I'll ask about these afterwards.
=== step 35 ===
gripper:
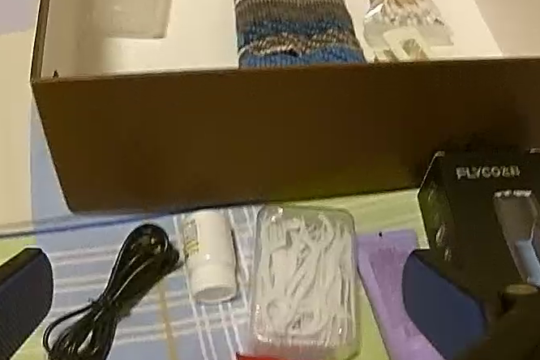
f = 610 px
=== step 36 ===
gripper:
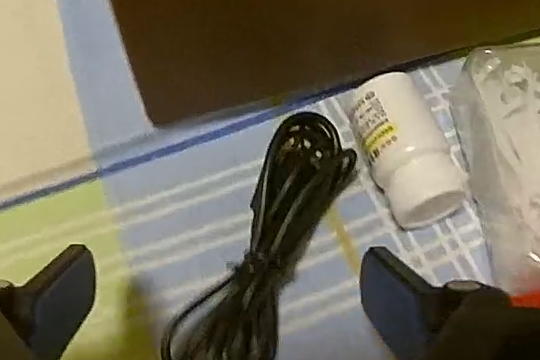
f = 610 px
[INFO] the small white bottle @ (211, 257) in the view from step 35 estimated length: 0.052 metres
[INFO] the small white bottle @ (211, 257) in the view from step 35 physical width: 0.030 metres
